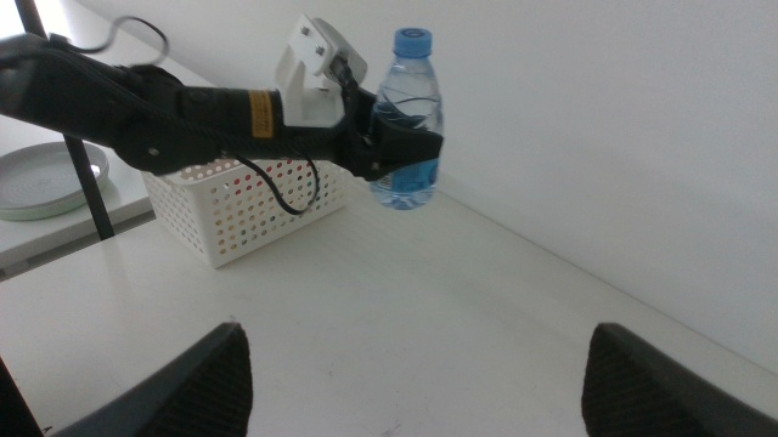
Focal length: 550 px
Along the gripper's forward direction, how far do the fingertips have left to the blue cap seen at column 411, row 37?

35.2 cm

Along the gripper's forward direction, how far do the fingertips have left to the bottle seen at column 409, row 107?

34.5 cm

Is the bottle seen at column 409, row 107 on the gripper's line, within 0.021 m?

yes

